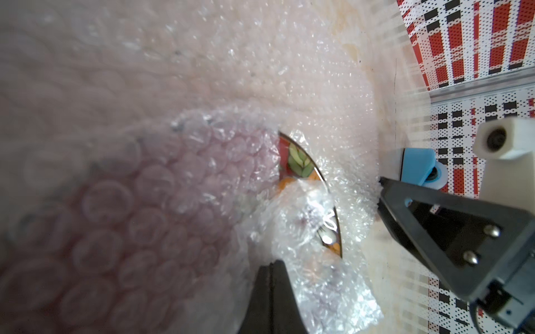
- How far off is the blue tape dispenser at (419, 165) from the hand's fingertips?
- From the fingertips, the distance to the blue tape dispenser at (419, 165) comes to 33.6 centimetres.
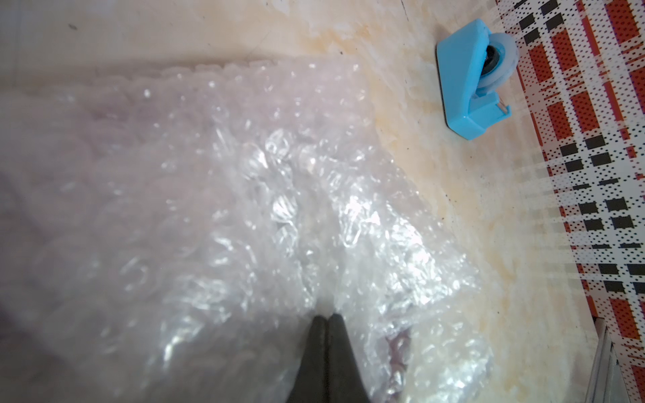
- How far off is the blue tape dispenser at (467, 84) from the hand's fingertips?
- From the fingertips, the distance to the blue tape dispenser at (467, 84) comes to 23.4 centimetres.
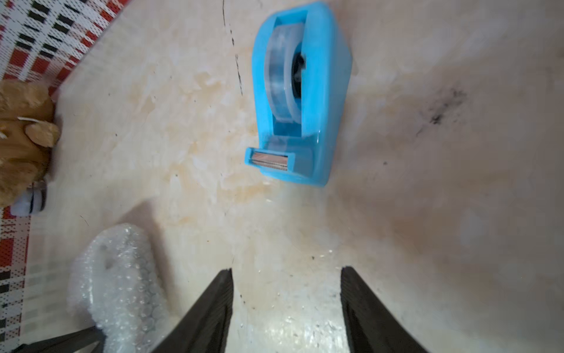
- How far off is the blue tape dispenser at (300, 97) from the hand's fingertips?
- From the fingertips, the distance to the blue tape dispenser at (300, 97) comes to 9.8 centimetres.
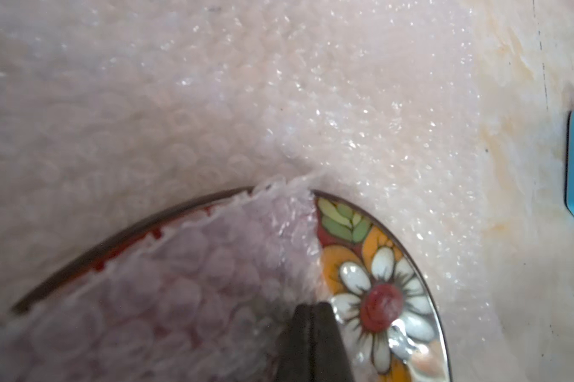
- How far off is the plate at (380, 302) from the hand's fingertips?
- From the fingertips, the distance to the plate at (380, 302) comes to 3.2 centimetres.
